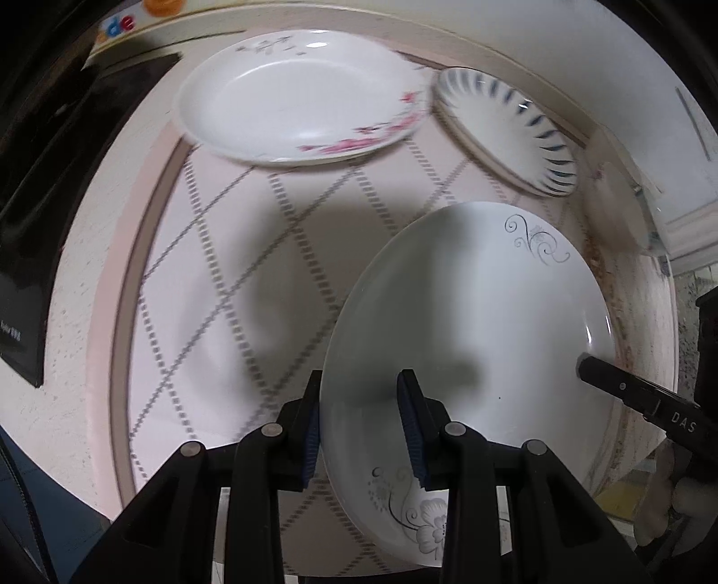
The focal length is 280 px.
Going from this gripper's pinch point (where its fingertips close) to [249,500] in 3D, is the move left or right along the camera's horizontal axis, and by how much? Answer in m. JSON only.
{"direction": "left", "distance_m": 0.025}

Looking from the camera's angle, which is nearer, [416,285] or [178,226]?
[416,285]

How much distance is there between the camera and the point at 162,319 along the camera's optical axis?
172 millimetres

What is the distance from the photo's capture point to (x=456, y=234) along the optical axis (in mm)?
127

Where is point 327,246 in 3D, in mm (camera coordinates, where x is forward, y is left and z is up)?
(205, 26, 42)

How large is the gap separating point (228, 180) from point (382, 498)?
252 millimetres

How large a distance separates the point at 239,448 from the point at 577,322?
19.7cm

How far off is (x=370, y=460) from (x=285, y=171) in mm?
222

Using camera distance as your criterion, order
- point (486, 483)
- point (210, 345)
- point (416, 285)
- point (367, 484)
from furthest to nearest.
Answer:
point (210, 345) > point (416, 285) > point (367, 484) > point (486, 483)

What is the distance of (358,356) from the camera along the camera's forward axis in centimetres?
10.9

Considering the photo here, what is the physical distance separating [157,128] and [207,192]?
13.9 cm

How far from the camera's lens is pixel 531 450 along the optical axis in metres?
0.061

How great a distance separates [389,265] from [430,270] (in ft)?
0.086

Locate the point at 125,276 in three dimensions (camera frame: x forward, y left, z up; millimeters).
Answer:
(169, 200, 22)

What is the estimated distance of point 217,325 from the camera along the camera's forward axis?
18.0cm

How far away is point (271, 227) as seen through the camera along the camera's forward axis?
0.659ft

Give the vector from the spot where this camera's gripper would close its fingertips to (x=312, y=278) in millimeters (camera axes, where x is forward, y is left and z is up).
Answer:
(68, 36, 52)

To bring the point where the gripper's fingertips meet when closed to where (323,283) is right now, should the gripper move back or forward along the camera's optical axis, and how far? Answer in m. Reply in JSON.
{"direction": "forward", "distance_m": 0.068}

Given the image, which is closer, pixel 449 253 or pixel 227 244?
pixel 449 253

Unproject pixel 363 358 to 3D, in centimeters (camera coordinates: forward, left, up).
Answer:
(11.1, -0.1, -2.2)

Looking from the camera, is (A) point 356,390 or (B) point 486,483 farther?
(A) point 356,390

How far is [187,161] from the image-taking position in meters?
0.198

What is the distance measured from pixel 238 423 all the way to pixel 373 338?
12.7 centimetres

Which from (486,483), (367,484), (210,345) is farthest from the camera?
(210,345)

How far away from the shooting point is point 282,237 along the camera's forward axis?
0.201 metres

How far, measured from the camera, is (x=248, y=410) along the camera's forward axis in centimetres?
17.1

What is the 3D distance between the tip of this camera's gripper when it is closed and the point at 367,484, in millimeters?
53
